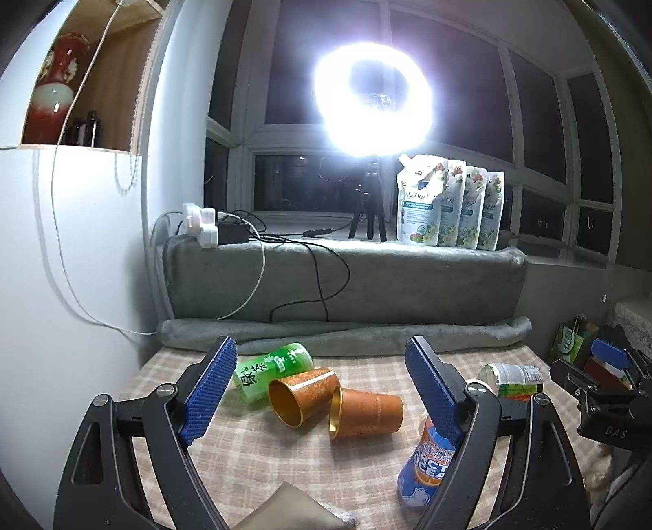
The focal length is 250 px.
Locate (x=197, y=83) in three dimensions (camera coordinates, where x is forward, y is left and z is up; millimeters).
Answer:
(500, 353, 536)

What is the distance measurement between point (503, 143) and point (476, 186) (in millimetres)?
1028

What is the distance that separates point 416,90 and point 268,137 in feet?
2.574

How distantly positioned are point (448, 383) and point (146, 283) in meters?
0.558

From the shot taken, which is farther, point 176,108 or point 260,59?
point 260,59

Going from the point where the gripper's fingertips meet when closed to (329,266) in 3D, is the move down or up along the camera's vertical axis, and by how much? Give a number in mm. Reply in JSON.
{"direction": "up", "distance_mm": 44}

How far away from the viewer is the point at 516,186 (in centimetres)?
111.3

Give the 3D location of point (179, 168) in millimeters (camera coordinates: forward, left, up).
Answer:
(529, 361, 261)

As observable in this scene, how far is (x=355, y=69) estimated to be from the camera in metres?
0.467

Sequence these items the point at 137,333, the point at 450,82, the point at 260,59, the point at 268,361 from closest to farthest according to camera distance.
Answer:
1. the point at 268,361
2. the point at 137,333
3. the point at 260,59
4. the point at 450,82

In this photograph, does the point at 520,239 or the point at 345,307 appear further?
the point at 520,239

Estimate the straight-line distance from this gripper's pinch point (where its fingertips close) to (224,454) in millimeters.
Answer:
235

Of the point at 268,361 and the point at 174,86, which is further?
the point at 174,86

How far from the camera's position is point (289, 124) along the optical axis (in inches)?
40.06

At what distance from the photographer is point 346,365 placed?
1.389ft

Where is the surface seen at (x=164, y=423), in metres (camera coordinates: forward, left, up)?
(0.054, 0.047, -0.046)

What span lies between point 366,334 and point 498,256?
34.7cm

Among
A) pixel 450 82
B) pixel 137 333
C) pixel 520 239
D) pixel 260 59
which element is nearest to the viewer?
pixel 137 333

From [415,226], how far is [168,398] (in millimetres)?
574

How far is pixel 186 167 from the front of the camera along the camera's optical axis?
564 mm

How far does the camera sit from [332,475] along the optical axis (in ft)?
0.695

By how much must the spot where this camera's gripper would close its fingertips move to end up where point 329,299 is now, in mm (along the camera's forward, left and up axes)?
(330, -14, -18)

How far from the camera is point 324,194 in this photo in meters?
1.183

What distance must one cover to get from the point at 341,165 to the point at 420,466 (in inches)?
46.69

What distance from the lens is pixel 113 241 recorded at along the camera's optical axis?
1.084 feet

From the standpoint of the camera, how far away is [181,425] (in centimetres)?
6.1

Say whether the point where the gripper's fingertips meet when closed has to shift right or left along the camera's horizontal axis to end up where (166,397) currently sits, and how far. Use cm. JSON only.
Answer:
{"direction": "left", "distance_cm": 5.2}
